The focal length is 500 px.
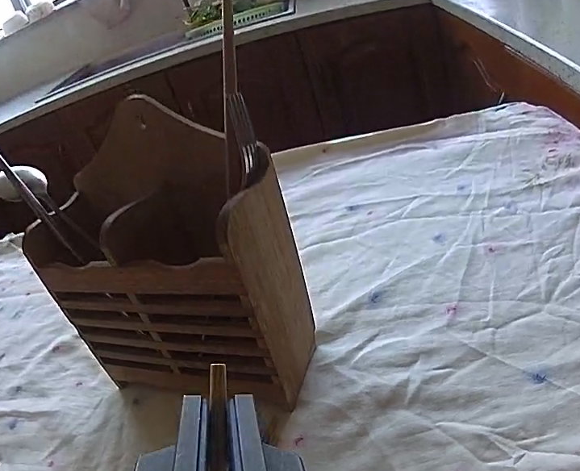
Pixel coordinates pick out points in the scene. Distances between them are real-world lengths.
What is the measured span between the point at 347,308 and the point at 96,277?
0.175m

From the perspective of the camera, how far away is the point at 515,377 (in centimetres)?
26.4

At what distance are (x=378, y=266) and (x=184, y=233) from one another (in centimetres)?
16.0

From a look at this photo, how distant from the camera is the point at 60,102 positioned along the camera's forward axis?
1256 mm

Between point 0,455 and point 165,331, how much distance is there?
0.591ft

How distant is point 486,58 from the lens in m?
0.838

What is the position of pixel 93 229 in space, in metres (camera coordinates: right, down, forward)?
(-0.130, -0.005, 0.314)

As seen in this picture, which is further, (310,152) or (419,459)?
(310,152)

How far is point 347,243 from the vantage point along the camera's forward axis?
0.414 meters

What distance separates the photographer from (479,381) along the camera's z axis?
270 mm

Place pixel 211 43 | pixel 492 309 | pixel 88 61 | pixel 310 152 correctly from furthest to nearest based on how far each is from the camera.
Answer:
pixel 88 61 → pixel 211 43 → pixel 310 152 → pixel 492 309

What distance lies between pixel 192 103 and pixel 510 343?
114.2cm

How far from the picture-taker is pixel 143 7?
1.607 meters

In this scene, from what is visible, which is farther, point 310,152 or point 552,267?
point 310,152

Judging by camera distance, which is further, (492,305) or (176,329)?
(492,305)

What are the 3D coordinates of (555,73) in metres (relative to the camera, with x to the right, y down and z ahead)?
(0.348, -0.212, 0.554)

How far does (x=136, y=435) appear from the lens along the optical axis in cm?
29.5

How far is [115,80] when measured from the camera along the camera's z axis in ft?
4.033

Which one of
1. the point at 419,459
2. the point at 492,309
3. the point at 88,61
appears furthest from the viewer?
the point at 88,61

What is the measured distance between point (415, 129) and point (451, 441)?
1.233 ft

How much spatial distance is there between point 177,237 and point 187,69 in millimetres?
1046

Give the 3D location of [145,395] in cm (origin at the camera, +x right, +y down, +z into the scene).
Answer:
(-9.9, 11.2, 32.5)

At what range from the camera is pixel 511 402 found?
252 millimetres
